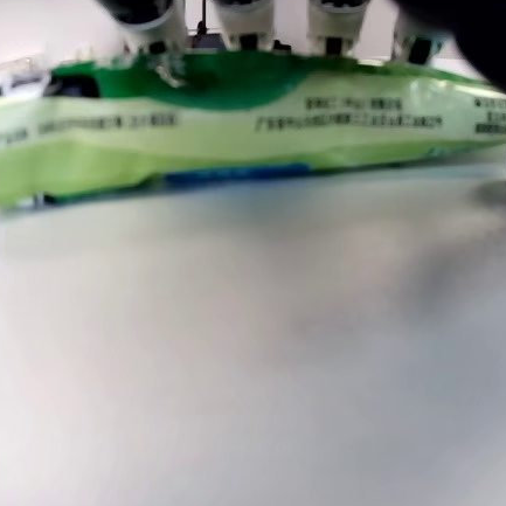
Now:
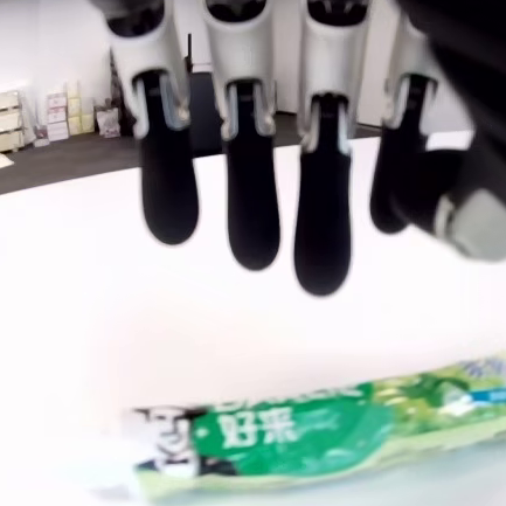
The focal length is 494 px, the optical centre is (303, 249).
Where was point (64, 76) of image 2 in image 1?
[73, 44]
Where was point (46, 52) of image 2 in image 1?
[54, 20]
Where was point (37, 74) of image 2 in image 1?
[46, 42]
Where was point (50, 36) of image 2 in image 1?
[59, 5]
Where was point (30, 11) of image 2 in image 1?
out of view
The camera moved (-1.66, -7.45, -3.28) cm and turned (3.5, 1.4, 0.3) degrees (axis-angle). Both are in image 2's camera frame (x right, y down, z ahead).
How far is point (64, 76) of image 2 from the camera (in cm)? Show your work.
Match in image 1: (73, 44)
Lens distortion: too large to triangulate
Depth ~ 536.0 cm
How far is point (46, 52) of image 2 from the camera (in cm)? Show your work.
Match in image 1: (54, 20)
Lens distortion: too large to triangulate
Depth ~ 507.3 cm
